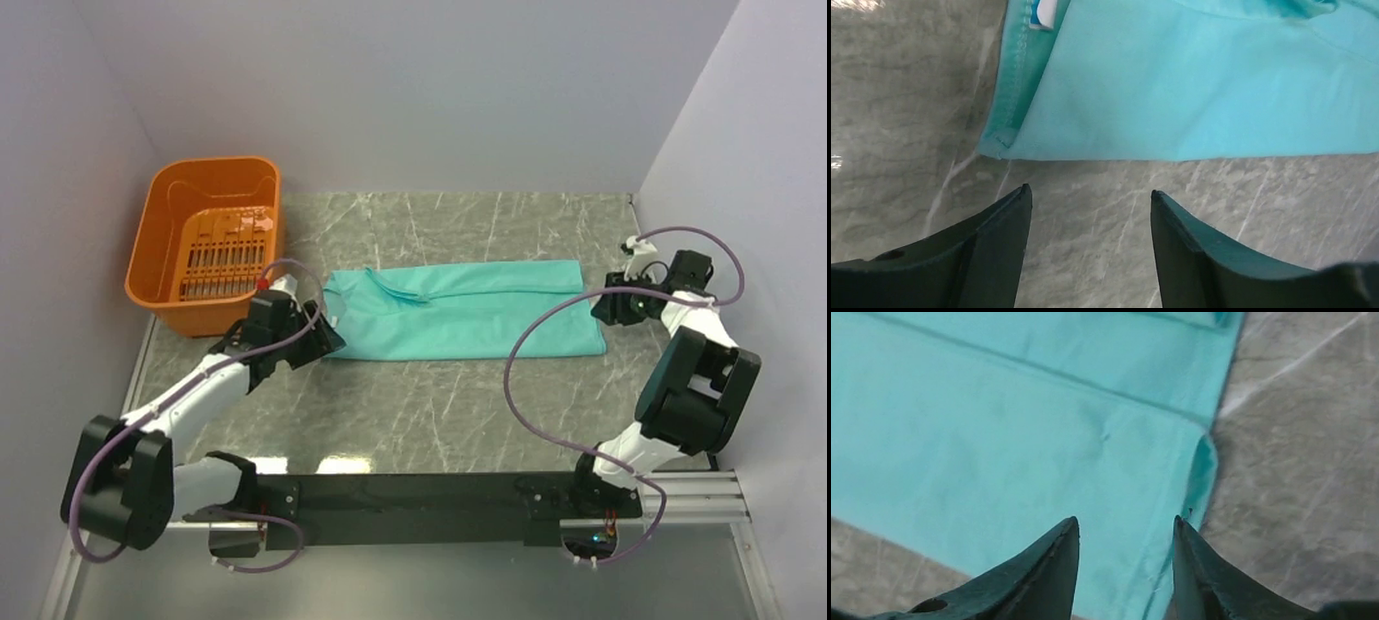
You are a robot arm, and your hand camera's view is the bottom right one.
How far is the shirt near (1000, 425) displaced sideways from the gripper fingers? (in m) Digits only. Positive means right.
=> -0.069
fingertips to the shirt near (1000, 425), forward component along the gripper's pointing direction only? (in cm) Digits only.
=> 8.6
